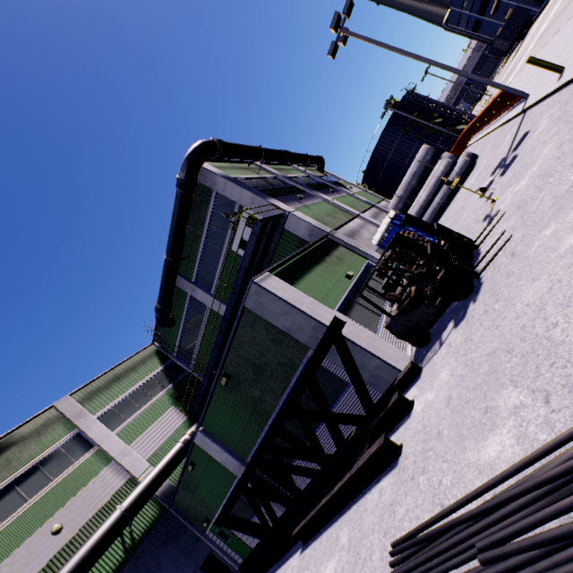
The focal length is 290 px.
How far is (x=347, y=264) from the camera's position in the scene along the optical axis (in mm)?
13164

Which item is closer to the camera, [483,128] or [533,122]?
[533,122]

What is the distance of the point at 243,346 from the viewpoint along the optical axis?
9.90 m

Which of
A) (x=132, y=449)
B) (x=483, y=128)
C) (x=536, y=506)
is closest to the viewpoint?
(x=536, y=506)

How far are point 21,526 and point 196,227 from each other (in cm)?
1782

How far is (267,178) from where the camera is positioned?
22.3m

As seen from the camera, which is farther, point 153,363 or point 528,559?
point 153,363

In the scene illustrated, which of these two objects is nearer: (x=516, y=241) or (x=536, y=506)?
(x=536, y=506)

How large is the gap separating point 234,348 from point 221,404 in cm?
297

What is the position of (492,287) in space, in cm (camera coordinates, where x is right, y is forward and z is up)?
(424, 588, -3)

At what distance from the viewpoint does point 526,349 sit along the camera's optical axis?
3.86 metres

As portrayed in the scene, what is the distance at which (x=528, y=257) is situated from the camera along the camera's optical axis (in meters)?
5.20

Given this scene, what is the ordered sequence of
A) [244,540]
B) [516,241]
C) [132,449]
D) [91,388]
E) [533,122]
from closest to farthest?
[516,241] < [533,122] < [244,540] < [132,449] < [91,388]

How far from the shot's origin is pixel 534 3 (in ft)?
157

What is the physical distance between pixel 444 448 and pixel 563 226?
4.06 m

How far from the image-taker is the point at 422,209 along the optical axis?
790 inches

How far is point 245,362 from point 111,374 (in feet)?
56.0

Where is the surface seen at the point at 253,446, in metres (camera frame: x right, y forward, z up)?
(-1.32, 11.56, -6.45)

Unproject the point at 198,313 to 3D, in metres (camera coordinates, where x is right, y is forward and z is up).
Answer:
(-6.80, 22.09, -2.11)

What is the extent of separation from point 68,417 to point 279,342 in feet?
57.7

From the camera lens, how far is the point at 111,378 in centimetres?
2150

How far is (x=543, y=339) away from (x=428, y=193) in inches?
732

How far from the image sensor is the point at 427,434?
5.06 metres
